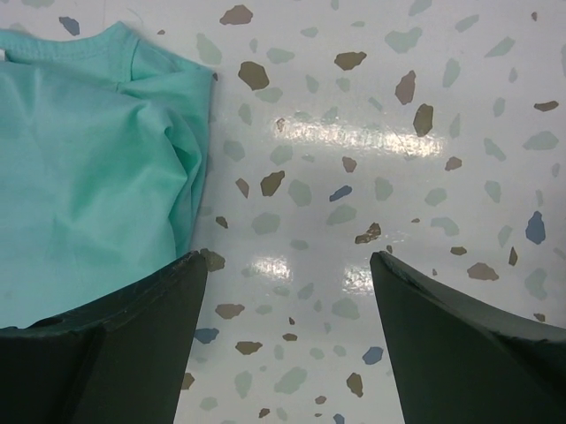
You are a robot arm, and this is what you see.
Estimate depth: the surface at (301, 349). In centimeters, please. Leave out the unit.
25.0
what is distance of the surface at (376, 135) to the camera
In centimeters, please. Leave out the unit.
22.5
If you measured from the camera, would the surface at (167, 340) or the surface at (141, 102) be closer?
surface at (167, 340)
Camera-to-surface at (458, 176) range in centimeters? Leave out the unit.
22.5
What distance separates the surface at (35, 305) from the camera in centimeters? Leave out the unit.
21.9
Length of the straight line joining the surface at (35, 305) and the surface at (271, 236) in centimeters? Leave out the unit.
15.7
